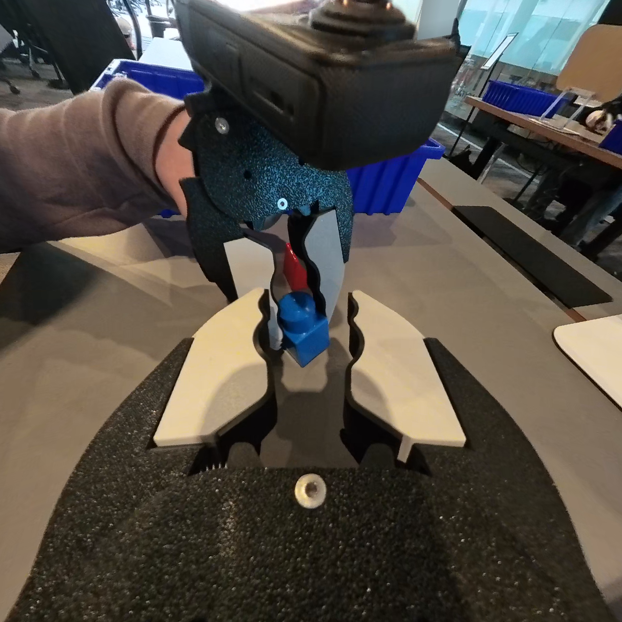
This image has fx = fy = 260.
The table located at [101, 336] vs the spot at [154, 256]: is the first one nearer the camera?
yes
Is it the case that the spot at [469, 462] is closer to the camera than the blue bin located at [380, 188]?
yes
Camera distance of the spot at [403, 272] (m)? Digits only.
0.325
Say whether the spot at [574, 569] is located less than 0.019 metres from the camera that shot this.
no
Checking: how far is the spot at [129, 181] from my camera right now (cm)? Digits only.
17.1
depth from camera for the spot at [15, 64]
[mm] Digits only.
2997
